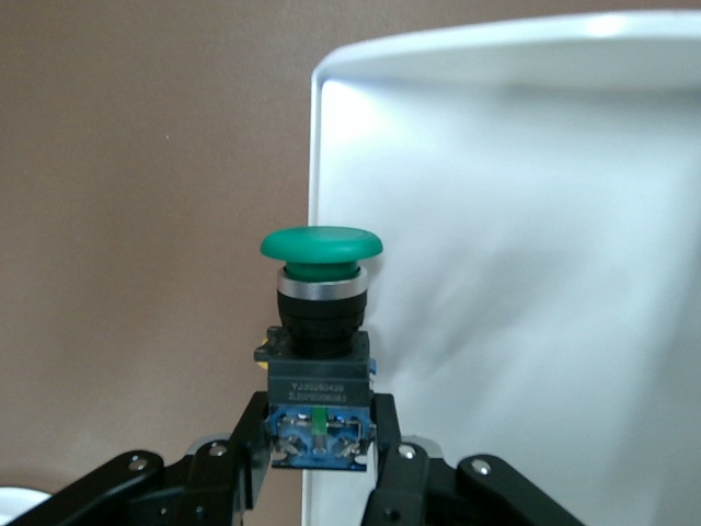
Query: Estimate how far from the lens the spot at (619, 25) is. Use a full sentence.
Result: The z-distance from the camera to the spot at (619, 25) is 129mm.
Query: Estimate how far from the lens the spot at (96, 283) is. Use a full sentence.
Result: The z-distance from the camera to the spot at (96, 283) is 266mm.
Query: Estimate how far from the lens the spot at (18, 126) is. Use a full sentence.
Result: The z-distance from the camera to the spot at (18, 126) is 244mm.
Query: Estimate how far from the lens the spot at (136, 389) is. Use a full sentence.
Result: The z-distance from the camera to the spot at (136, 389) is 283mm.
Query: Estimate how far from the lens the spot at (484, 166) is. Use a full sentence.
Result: The z-distance from the camera to the spot at (484, 166) is 173mm.
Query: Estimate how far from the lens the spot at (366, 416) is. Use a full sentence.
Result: The z-distance from the camera to the spot at (366, 416) is 136mm.
